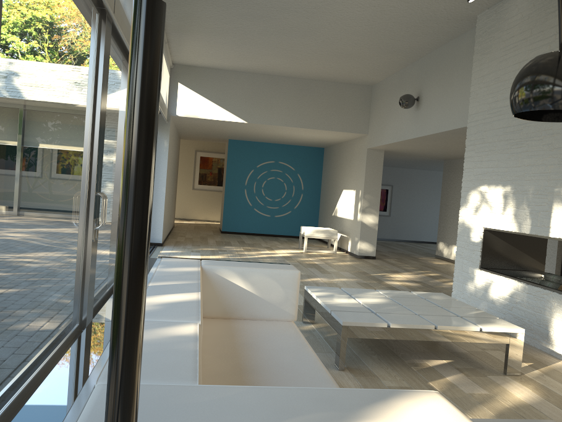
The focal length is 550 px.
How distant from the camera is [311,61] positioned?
8212 millimetres

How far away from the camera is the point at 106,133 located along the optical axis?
3892mm

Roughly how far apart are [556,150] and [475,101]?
58.8 inches

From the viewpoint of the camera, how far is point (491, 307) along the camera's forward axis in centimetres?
501

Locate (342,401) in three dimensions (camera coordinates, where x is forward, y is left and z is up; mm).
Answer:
(1115, -125, -387)

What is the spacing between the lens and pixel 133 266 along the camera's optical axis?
420 mm

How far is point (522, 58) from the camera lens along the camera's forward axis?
4801 mm

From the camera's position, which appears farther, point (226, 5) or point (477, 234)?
point (226, 5)

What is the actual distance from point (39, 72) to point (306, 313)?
295 centimetres

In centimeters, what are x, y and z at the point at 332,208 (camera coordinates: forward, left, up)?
(1182, -112, 6)

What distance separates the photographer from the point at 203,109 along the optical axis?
923 cm

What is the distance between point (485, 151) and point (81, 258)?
3849 millimetres

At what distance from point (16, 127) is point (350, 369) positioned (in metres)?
2.38

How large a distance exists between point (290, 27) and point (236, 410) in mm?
6153

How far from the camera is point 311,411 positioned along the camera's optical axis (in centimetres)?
105

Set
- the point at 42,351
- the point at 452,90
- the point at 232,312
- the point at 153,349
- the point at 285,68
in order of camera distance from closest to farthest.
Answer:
the point at 153,349 < the point at 42,351 < the point at 232,312 < the point at 452,90 < the point at 285,68

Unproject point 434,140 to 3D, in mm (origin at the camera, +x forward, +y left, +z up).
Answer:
(7681, -2157, 983)

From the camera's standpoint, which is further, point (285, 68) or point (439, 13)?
point (285, 68)

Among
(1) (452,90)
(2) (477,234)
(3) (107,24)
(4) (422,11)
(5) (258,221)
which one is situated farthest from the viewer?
(5) (258,221)

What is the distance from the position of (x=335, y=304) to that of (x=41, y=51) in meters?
2.49

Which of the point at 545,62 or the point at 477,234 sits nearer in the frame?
the point at 545,62

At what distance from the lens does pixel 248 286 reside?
9.60 ft

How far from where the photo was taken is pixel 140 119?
0.42 meters
